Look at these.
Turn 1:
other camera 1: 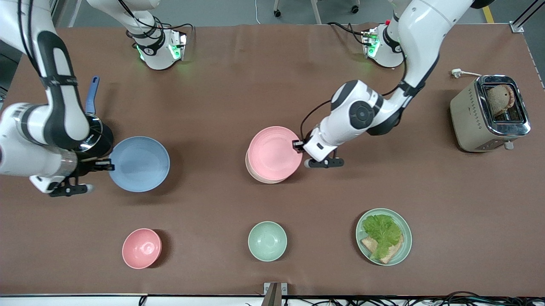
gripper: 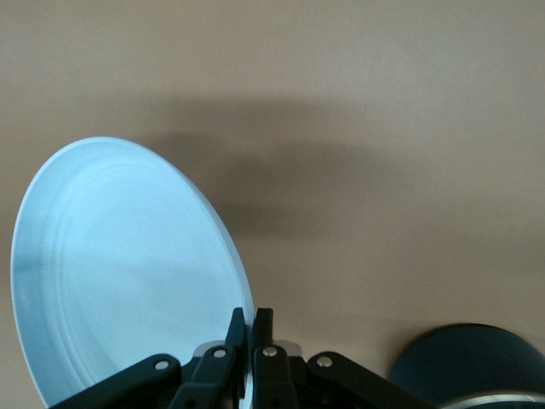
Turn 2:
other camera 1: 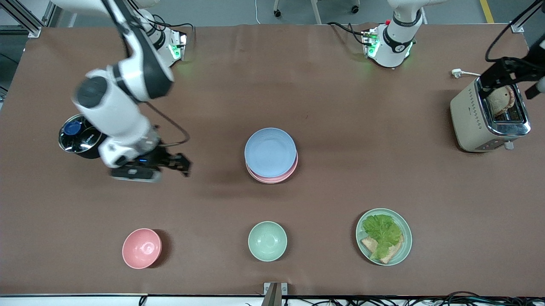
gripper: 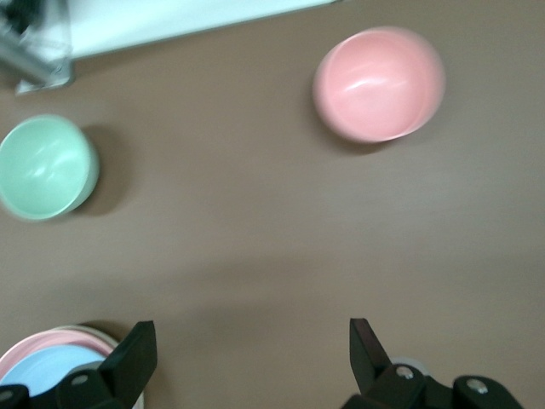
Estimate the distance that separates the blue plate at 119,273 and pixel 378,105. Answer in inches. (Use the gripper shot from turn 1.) Around 9.0 in
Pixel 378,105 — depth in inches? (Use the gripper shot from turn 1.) Around 10.5 in
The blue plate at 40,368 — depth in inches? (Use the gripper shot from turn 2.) Around 16.8 in
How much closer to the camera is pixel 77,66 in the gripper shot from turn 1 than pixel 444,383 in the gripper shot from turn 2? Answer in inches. 3.9 in
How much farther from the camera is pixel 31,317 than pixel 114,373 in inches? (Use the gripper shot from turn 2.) Around 13.8 in
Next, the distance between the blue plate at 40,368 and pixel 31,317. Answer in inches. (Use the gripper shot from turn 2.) Around 3.1 in
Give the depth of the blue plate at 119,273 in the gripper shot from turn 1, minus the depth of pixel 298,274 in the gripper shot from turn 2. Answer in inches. -8.5 in
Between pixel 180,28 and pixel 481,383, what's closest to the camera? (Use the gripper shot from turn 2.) Pixel 481,383
